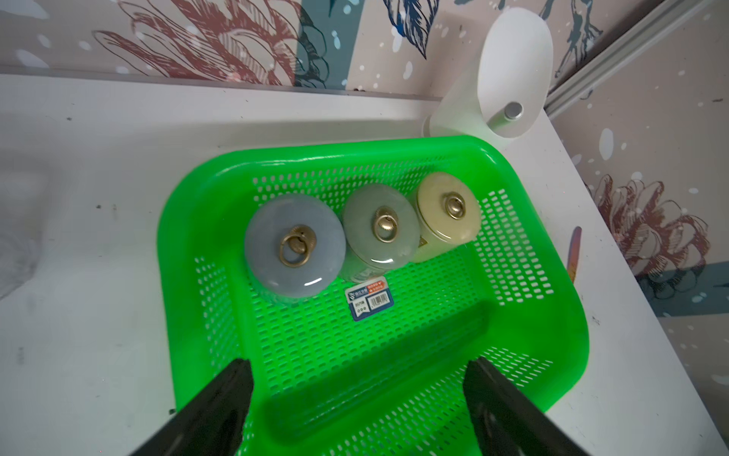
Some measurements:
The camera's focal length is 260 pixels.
**Question:** Exchanging the blue-grey tea canister at x=294, y=244 with the beige tea canister at x=448, y=211, does the blue-grey tea canister at x=294, y=244 travel toward the image's right or left side?
**Answer:** right

**Question:** With x counting up from the image's left edge, would assigning the beige tea canister at x=448, y=211's x to the blue-grey tea canister at x=294, y=244 by mistake give an x that is too small or too large?
**Answer:** too large

